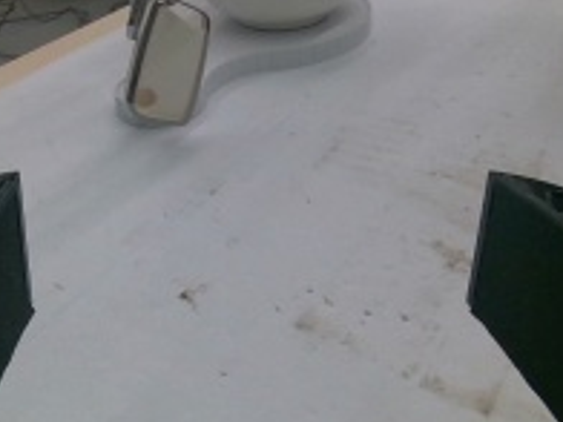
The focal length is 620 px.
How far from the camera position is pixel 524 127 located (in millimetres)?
368

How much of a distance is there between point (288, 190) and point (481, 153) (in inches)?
4.19

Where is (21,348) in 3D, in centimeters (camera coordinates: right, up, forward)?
(-10.3, -5.5, 23.4)

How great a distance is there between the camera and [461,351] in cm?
24.0

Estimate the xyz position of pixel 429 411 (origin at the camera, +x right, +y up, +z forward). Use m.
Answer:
(0.048, -0.067, 0.219)

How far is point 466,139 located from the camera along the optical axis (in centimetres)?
35.9

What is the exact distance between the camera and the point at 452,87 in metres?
0.407

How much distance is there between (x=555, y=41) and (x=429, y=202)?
225mm

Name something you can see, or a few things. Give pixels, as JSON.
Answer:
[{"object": "keyring tag", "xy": [170, 61]}]

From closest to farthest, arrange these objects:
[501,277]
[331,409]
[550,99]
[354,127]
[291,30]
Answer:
[501,277]
[331,409]
[354,127]
[550,99]
[291,30]

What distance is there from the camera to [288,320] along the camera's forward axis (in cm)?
25.0

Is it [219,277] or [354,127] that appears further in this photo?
[354,127]

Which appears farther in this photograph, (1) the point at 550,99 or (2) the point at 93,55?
(2) the point at 93,55

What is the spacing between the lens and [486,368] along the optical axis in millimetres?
234

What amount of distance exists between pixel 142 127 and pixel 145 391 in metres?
0.195

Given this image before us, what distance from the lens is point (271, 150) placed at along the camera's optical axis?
0.350 meters

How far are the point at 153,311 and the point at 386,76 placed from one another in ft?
0.812

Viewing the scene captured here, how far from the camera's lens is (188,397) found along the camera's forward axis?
8.66 inches
